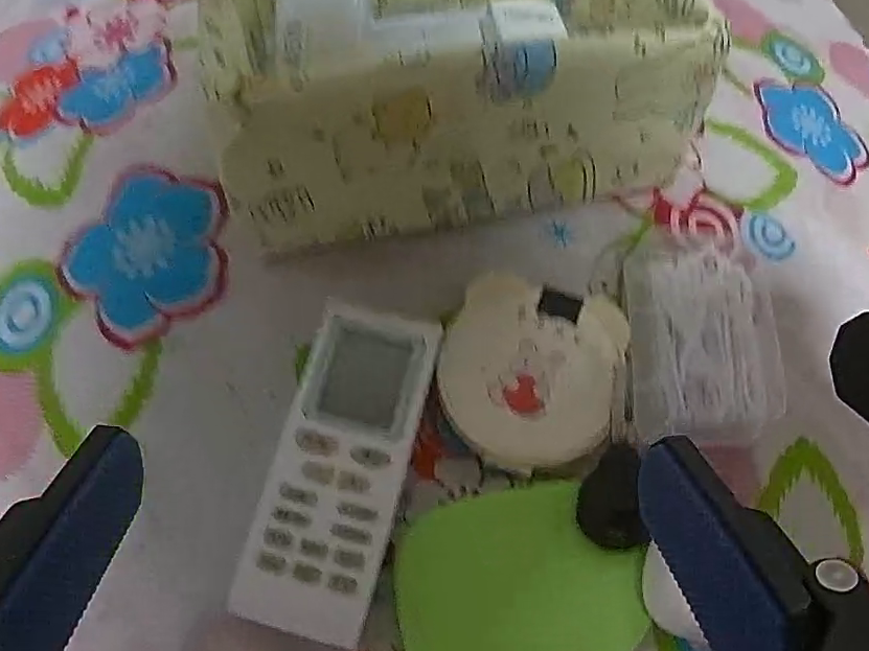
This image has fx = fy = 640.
the yellow patterned box or the white remote in front: the white remote
the white remote grasp width: 4.4 centimetres
point-to-point distance the yellow patterned box at (494,129)–the white remote at (314,553): 15.7 centimetres
